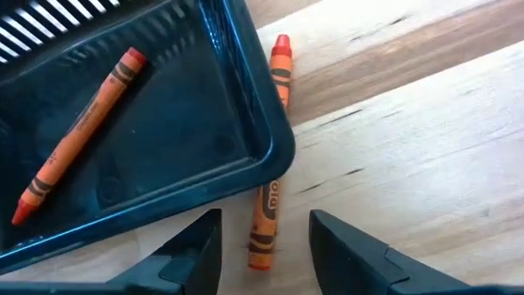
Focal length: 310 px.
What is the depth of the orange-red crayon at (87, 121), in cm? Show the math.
True size ≈ 9.3 cm
Edge pixels: (12, 223), (139, 52)
Size in pixels = √((139 − 12)² + (223 − 52)²) = 213 px
Depth = focal length × true size ÷ size in pixels = 310 × 9.3 ÷ 213 = 13.5 cm
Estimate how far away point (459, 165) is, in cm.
10.3
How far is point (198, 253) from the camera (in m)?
0.070
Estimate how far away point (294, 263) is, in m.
0.112
